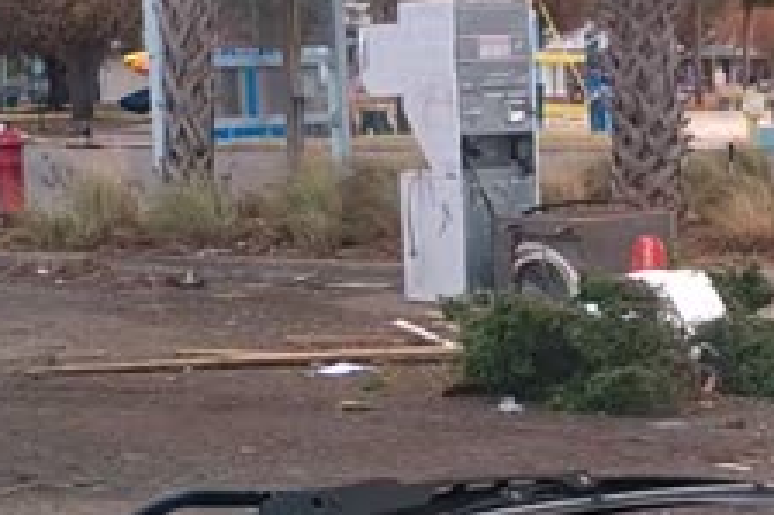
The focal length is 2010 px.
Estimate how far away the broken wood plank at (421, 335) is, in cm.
1203.1
